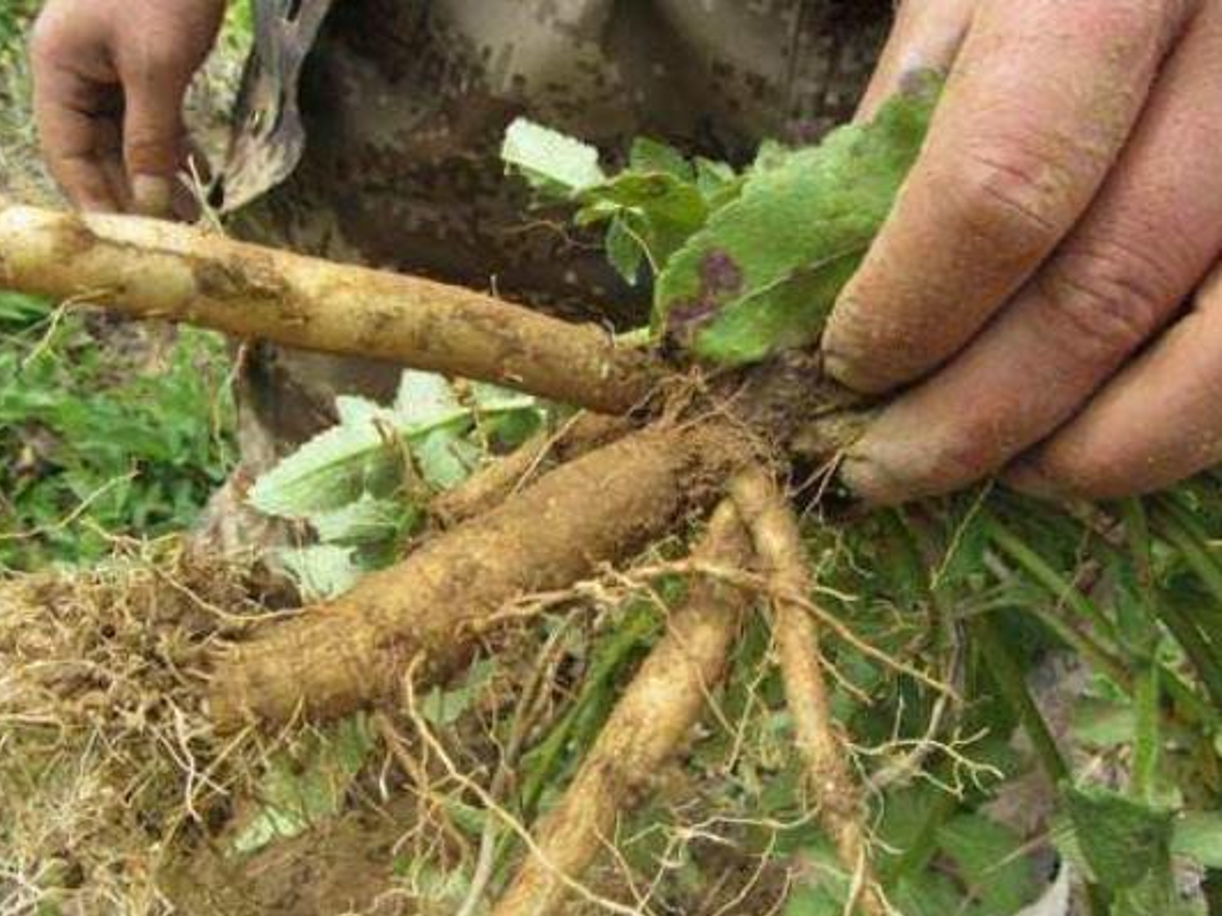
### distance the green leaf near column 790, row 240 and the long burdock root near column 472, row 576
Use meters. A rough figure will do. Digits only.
0.07

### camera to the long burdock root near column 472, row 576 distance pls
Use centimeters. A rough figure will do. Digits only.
44

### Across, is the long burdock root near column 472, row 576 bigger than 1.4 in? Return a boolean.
false

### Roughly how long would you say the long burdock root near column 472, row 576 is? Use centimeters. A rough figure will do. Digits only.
9

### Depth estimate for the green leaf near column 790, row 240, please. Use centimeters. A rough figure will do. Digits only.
42

